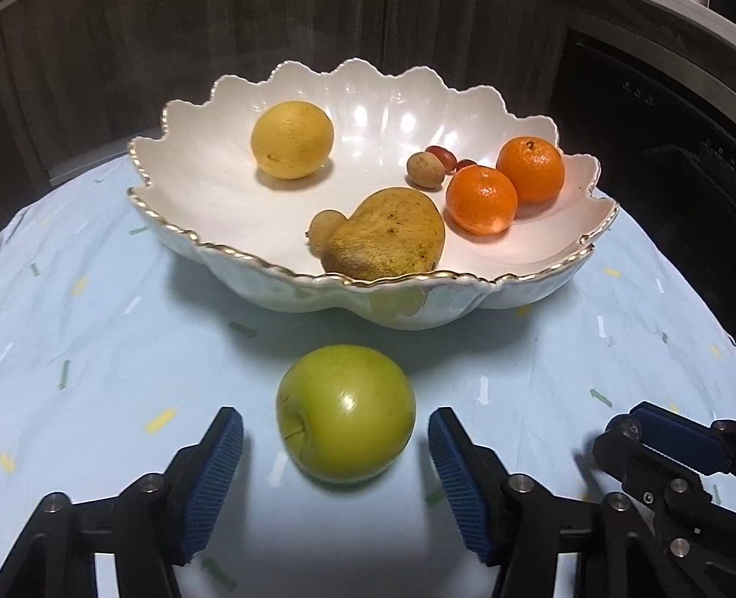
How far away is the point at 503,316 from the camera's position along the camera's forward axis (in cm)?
18.5

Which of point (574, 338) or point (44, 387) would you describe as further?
point (574, 338)

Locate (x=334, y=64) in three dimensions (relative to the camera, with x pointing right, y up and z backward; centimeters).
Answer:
(-4.5, 38.1, -49.2)

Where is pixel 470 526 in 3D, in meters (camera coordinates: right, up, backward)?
(0.027, -0.055, -0.073)

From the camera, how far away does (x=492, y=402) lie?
0.152m

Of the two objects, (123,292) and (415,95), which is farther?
(415,95)

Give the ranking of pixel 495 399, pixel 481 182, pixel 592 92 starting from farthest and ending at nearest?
1. pixel 592 92
2. pixel 481 182
3. pixel 495 399

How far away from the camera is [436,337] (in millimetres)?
173

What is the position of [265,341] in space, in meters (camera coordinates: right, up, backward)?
(-0.047, -0.019, -0.160)

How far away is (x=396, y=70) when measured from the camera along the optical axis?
538 mm

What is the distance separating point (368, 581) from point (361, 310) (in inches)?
3.87

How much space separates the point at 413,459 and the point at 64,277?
0.229 m

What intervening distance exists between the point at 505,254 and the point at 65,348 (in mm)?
255

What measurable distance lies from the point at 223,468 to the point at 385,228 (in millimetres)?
116

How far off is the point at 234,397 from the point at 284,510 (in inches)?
2.04

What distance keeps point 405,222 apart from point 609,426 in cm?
12.9

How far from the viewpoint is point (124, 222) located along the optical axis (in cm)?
20.8

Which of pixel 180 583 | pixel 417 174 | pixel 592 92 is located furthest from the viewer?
pixel 592 92

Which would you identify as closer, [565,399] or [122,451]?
[122,451]

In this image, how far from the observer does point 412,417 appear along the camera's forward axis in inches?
4.57

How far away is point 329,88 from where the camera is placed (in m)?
0.278

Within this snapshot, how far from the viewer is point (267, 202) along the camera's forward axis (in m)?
0.222

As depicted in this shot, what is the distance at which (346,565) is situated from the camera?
102 millimetres
